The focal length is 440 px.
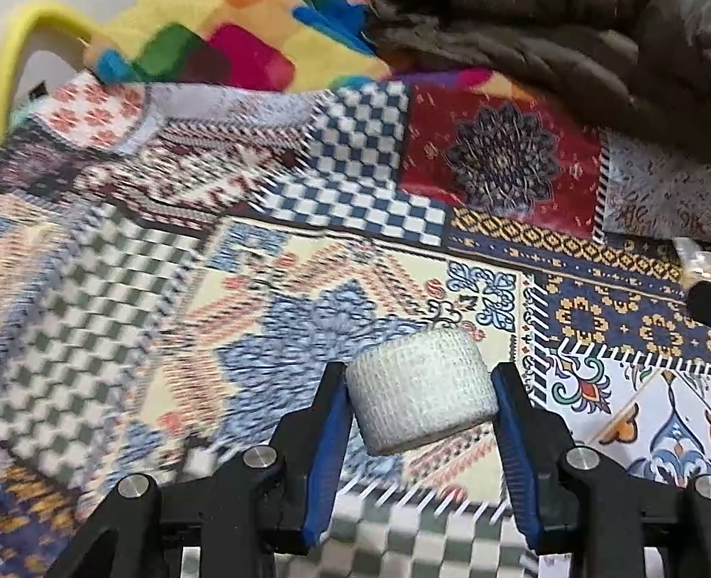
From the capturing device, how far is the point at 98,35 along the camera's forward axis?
0.507 metres

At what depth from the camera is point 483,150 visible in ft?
1.309

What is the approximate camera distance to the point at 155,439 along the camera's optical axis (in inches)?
8.79

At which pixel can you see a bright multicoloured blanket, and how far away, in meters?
(224, 15), 0.490 meters

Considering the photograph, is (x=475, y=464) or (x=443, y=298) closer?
(x=475, y=464)

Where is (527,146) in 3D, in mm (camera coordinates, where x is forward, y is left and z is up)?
(394, -169, 142)

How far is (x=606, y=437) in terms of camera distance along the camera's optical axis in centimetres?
22.6

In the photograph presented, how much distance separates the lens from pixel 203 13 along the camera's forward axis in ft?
1.610

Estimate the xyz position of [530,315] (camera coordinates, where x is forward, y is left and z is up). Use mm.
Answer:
(282, -119, -19)

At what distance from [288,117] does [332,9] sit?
24.3cm

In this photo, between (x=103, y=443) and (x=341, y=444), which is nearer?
(x=341, y=444)

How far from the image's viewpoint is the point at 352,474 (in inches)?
8.55

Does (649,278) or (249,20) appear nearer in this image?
(649,278)

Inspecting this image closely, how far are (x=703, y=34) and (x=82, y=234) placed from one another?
545 mm

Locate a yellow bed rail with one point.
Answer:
(15, 57)

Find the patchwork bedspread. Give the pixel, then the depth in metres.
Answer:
(174, 249), 0.314 metres

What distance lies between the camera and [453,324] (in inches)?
10.92

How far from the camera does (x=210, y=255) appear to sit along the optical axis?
1.022 ft

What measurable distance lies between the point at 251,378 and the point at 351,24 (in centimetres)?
51.3

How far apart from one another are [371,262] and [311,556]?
7.76 inches

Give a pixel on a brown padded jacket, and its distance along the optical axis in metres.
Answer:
(600, 28), 0.324 metres
